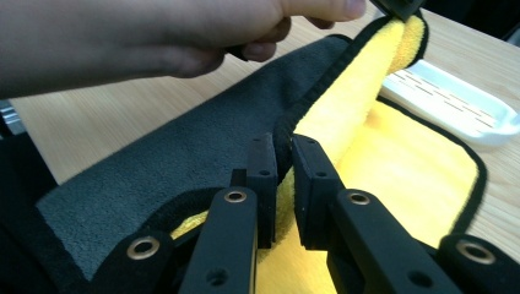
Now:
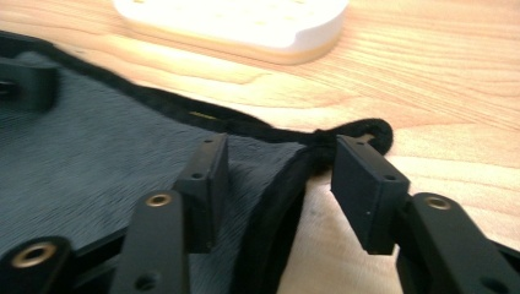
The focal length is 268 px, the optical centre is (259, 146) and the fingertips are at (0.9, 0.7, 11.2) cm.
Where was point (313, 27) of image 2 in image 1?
[499, 134]
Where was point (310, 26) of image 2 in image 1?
[498, 132]
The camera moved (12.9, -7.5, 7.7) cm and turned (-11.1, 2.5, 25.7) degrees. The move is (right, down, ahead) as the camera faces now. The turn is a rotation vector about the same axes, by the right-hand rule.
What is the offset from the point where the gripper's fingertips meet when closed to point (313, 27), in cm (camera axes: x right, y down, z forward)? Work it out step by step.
Match in image 1: (499, 134)
Lens distortion: small
With the camera's turn undone = (499, 134) rotated by (11.1, -2.5, -25.7) degrees = (453, -21)
Shift in x = 453 − 313 = 140 px
Pixels from centre = 453 − 259 = 194 px
Depth = (focal length × move right − pixels from centre × move ahead) ÷ shift = (268 × 12.9 − 194 × 7.7) ÷ 140 = (3457.2 − 1493.8) ÷ 140 = 1963.4 ÷ 140 = 14.0 cm
Right of the camera = (x − centre x) × depth ÷ focal length = (313 − 259) × 14.0 ÷ 268 = 2.8 cm
Down from the camera = (y − centre y) × depth ÷ focal length = (27 − 146) × 14.0 ÷ 268 = -6.2 cm
From the fingertips = (right, down, depth) − fingertips = (2.8, -6.2, 14.0) − (0.9, 0.7, 11.2) = (1.9, -6.9, 2.8) cm
Would closing now pinch that exact spot? no
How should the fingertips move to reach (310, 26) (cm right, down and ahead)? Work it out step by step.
Match in image 1: (498, 132)
Lens distortion: small
With the camera's turn undone = (498, 132) rotated by (11.1, -2.5, -25.7) degrees = (451, -23)
Shift in x = 451 − 310 = 141 px
Pixels from centre = 451 − 259 = 192 px
Depth = (focal length × move right − pixels from centre × move ahead) ÷ shift = (268 × 12.9 − 192 × 7.7) ÷ 141 = (3457.2 − 1478.4) ÷ 141 = 1978.8 ÷ 141 = 14.0 cm
Right of the camera = (x − centre x) × depth ÷ focal length = (310 − 259) × 14.0 ÷ 268 = 2.7 cm
Down from the camera = (y − centre y) × depth ÷ focal length = (26 − 146) × 14.0 ÷ 268 = -6.3 cm
From the fingertips = (right, down, depth) − fingertips = (2.7, -6.3, 14.0) − (0.9, 0.7, 11.2) = (1.8, -7.0, 2.8) cm
Would closing now pinch that exact spot? no
